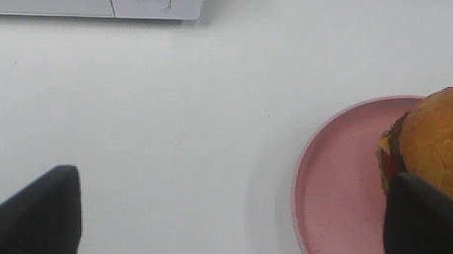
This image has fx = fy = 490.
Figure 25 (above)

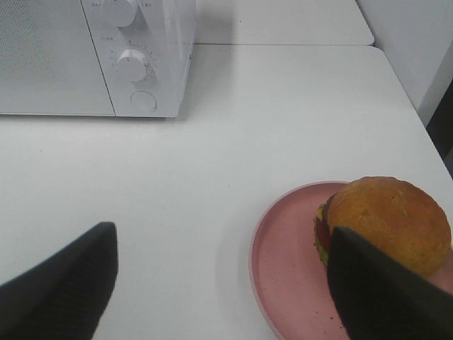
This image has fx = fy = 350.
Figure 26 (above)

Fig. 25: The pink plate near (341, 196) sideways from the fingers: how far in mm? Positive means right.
83
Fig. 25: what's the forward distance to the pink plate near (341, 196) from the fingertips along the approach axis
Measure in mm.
213
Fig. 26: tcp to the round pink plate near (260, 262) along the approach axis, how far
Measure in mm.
205
